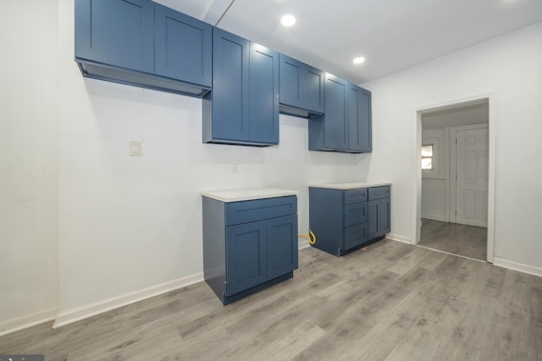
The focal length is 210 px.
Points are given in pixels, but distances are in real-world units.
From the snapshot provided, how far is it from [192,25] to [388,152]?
3141 mm

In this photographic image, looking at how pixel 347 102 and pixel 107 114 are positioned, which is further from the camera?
pixel 347 102

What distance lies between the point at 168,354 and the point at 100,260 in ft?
3.24

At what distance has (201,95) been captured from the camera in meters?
2.20

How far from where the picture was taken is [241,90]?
213cm

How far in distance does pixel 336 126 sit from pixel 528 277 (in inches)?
104

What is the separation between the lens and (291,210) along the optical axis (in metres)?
2.20

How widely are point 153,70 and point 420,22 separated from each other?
260 centimetres

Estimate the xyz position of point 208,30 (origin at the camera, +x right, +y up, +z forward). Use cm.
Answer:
(-56, 137, 193)

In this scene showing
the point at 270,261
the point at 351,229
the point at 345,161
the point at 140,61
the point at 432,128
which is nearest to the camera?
the point at 140,61

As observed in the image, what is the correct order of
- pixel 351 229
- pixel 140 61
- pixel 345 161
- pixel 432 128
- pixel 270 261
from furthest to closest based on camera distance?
pixel 432 128, pixel 345 161, pixel 351 229, pixel 270 261, pixel 140 61

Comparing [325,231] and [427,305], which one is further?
[325,231]

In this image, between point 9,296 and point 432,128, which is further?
point 432,128

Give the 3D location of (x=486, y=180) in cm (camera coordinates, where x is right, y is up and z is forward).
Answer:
(419, 0, 388)

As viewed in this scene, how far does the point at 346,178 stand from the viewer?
3.66 meters

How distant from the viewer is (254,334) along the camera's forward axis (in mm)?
1548

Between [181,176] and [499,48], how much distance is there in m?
3.80

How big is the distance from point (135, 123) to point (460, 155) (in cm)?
568

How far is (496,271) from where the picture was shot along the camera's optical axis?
2219 millimetres

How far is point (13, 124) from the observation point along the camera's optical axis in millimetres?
1649

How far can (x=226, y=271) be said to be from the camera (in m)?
1.84

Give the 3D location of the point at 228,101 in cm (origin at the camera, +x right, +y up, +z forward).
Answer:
(-40, 77, 206)

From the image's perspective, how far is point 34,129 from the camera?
171cm
